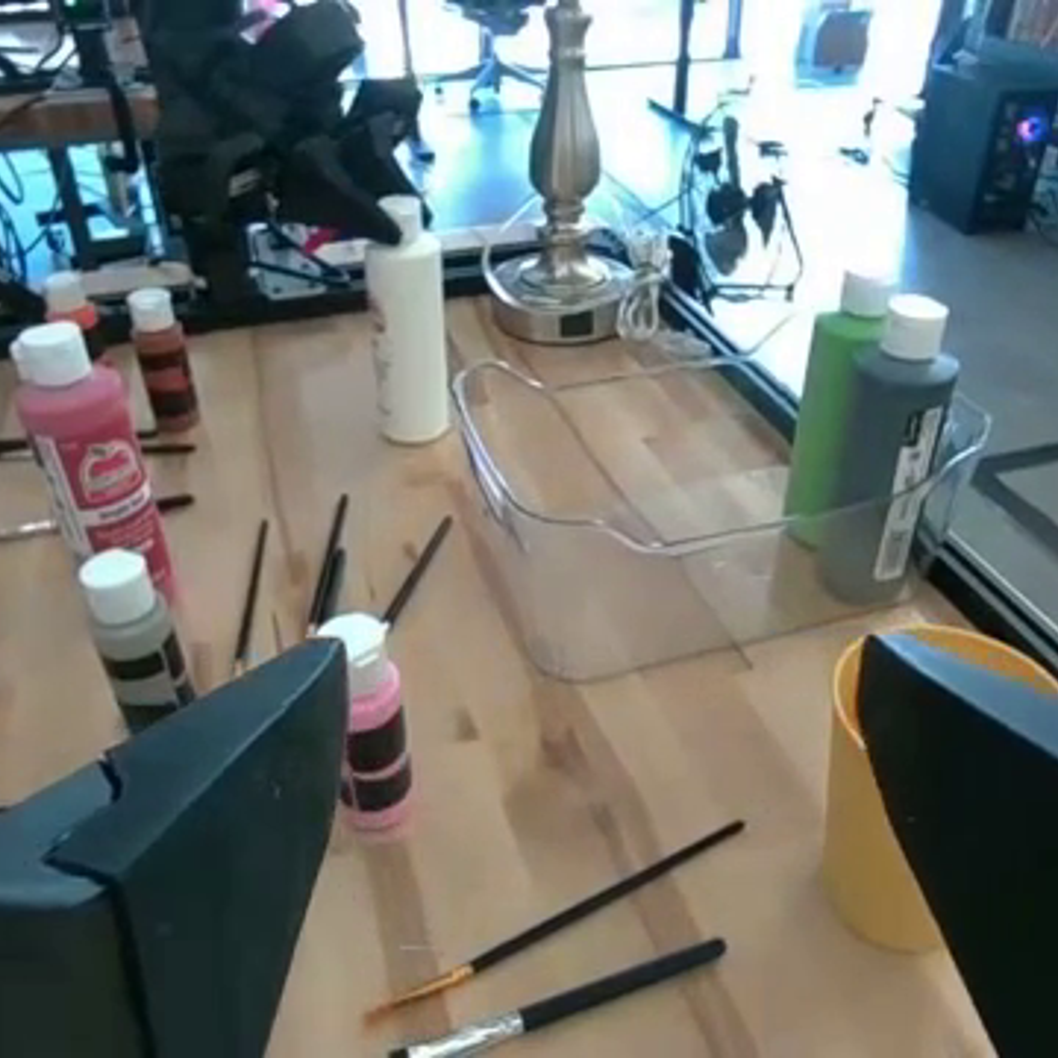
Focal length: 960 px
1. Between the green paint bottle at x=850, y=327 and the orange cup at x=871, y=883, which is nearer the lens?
the orange cup
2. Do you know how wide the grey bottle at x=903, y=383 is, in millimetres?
47 millimetres
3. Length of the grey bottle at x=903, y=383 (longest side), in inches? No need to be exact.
6 inches
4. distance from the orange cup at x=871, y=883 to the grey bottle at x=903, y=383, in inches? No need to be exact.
9 inches
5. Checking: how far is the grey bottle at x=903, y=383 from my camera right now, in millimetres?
448 millimetres
